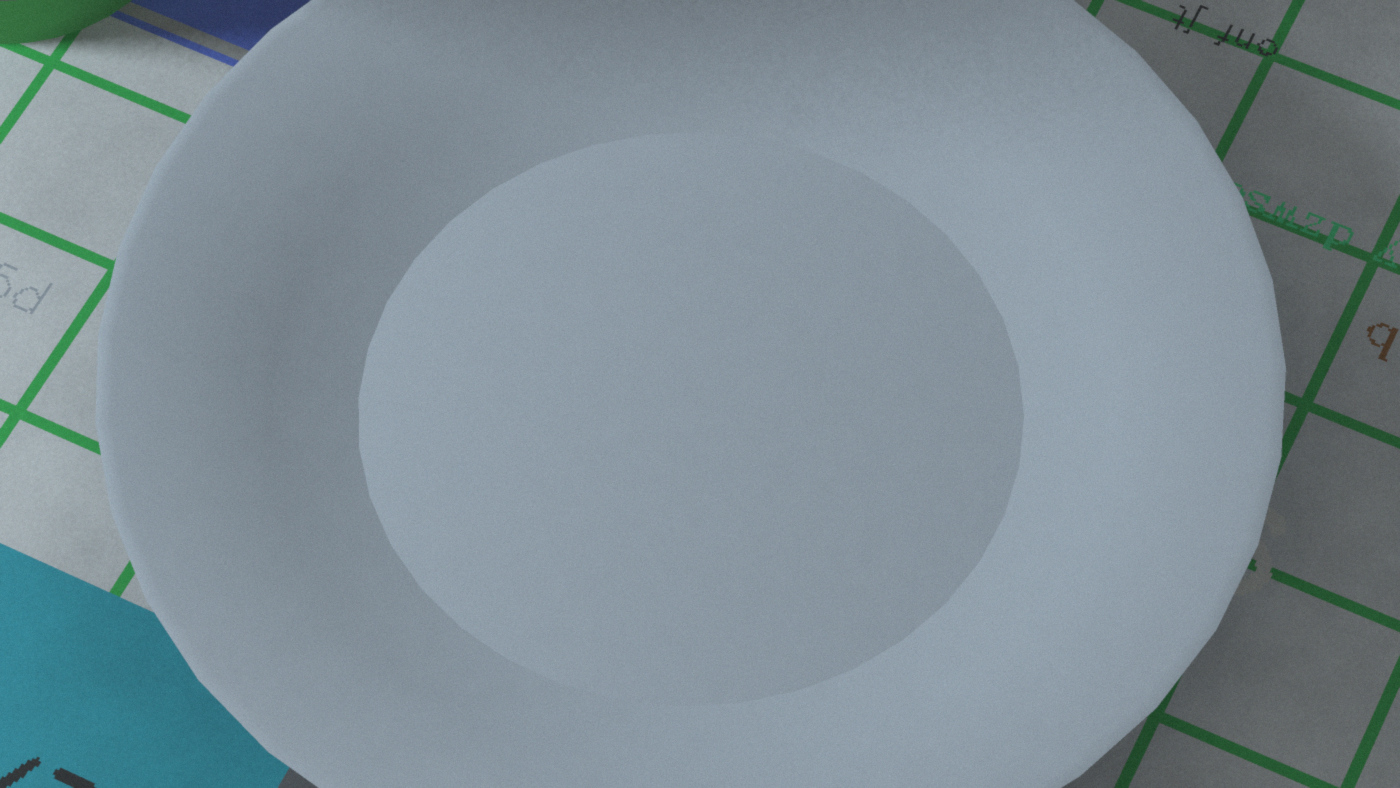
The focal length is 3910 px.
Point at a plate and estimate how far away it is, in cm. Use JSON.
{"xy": [690, 393], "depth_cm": 76.7}
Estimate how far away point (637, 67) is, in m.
0.80
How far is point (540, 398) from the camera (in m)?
0.77
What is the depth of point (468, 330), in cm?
77.4
